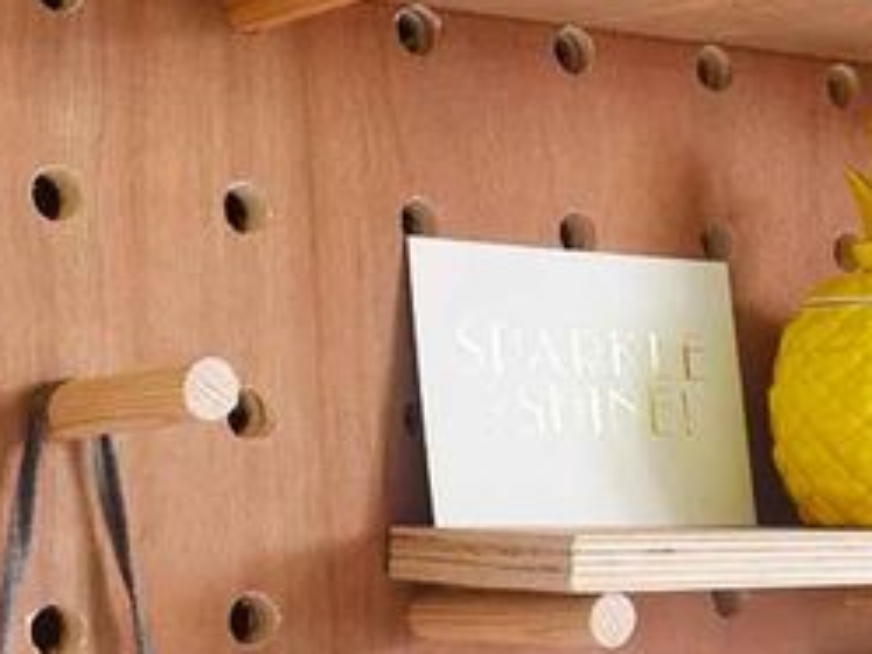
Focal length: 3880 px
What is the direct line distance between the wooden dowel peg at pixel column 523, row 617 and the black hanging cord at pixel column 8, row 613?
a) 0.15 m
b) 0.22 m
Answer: b
